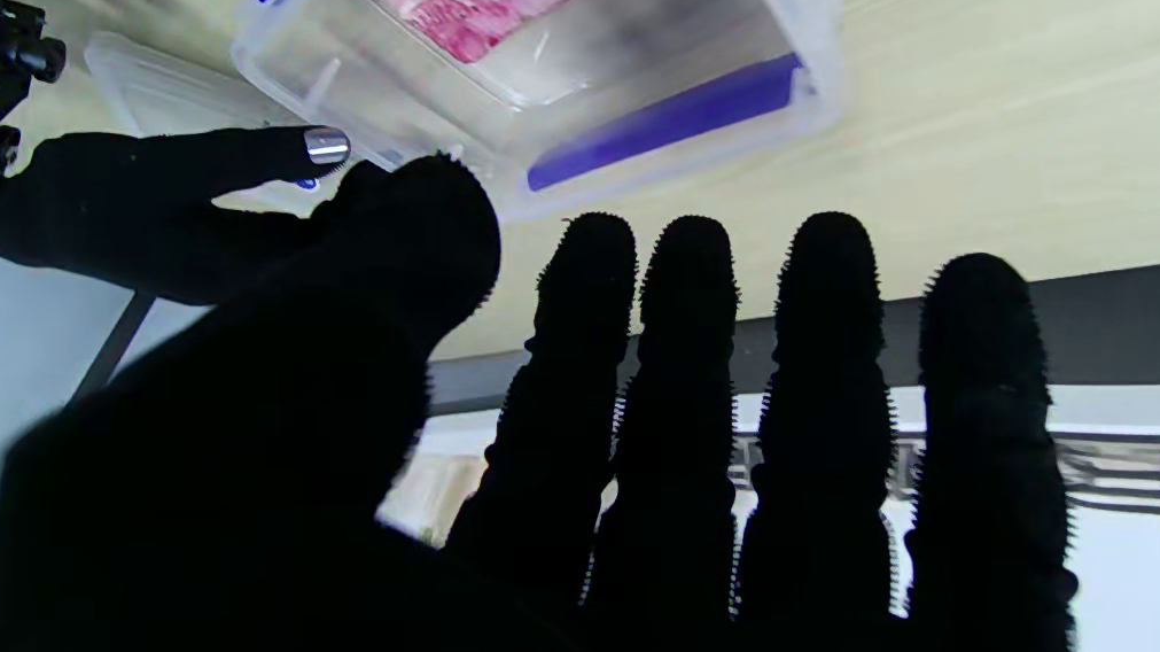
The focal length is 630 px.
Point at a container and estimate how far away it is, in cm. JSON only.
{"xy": [646, 74], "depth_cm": 29.5}
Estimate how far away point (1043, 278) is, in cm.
41.4
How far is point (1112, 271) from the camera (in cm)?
41.9
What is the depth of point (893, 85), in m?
0.283
